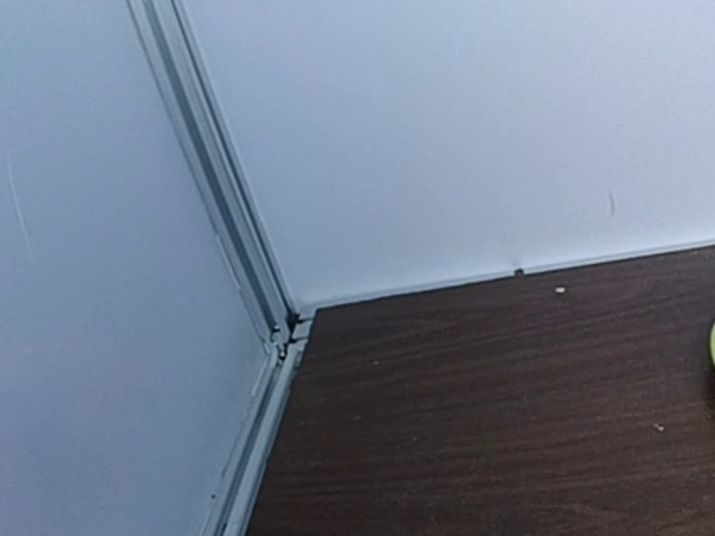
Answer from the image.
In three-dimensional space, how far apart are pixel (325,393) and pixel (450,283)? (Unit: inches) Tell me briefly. A string stretched from pixel (325,393) to pixel (450,283) would measure 6.3in.
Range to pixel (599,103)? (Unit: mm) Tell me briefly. The range from the camera to pixel (599,103) is 409mm.
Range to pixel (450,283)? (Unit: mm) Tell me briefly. From where the picture was taken, pixel (450,283) is about 482mm away.
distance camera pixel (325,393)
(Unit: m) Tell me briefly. The range from the camera to pixel (325,393) is 0.385m.
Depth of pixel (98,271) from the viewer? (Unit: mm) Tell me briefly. In camera coordinates, pixel (98,271) has a depth of 311mm.
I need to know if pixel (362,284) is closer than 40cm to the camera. no
